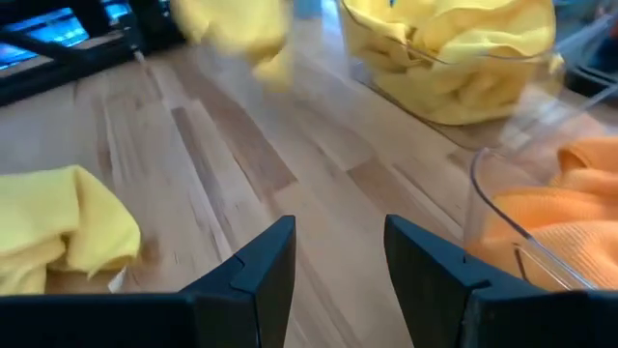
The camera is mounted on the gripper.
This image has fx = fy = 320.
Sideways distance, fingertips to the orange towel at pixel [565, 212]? 13.2 cm to the right
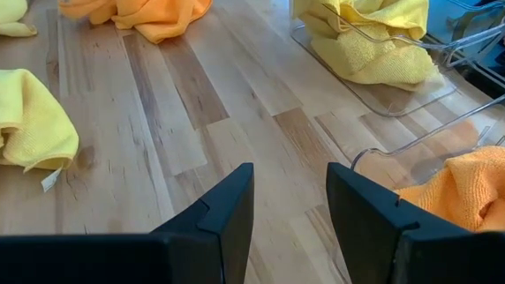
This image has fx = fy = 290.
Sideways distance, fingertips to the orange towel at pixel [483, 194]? 14.5 cm to the right
